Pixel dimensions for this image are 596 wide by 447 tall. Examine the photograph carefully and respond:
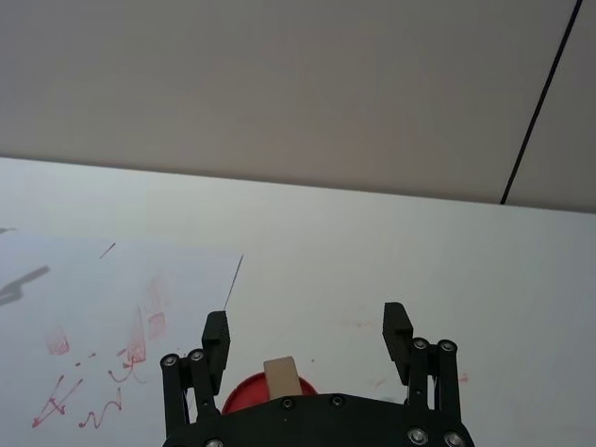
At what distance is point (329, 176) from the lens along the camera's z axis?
427 mm

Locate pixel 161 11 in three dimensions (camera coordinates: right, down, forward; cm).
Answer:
(-12.5, -19.5, 33.8)

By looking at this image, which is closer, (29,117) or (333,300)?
(333,300)

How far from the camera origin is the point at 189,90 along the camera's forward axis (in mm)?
384

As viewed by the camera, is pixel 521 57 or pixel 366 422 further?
pixel 521 57

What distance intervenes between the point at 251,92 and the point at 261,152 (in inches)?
2.68

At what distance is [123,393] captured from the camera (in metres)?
0.246

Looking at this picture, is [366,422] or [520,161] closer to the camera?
[366,422]

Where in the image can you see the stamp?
(281, 375)

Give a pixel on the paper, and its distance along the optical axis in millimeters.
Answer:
[100,289], 312 millimeters

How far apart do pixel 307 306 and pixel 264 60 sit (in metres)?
0.233

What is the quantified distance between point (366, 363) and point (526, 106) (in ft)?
0.913

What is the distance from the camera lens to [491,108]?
351 mm

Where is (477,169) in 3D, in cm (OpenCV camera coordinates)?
(19.2, -5.8, 39.3)

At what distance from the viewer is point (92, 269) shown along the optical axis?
329 millimetres

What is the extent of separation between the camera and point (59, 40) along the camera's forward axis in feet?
1.210

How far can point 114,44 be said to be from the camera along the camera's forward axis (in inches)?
14.32

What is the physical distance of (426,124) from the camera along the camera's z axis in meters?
0.370

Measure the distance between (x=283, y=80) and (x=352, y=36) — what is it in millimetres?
77
